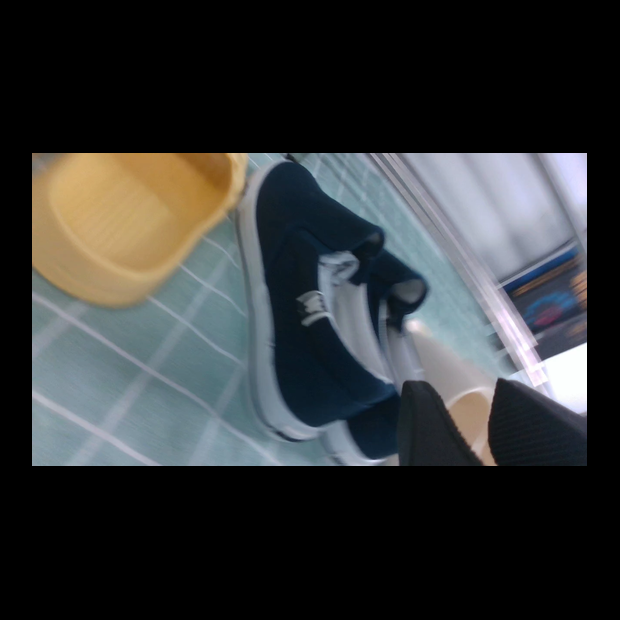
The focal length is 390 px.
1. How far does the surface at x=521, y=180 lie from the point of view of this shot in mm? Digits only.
728
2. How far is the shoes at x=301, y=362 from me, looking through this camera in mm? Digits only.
231
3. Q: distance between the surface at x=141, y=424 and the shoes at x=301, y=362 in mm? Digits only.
91
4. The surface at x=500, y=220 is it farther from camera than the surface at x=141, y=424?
Yes
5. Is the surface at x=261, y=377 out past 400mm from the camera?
No
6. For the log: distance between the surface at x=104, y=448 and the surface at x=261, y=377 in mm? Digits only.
100
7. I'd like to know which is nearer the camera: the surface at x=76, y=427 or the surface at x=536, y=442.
surface at x=536, y=442
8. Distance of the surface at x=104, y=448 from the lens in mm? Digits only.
167
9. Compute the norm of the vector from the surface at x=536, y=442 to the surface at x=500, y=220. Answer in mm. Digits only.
788
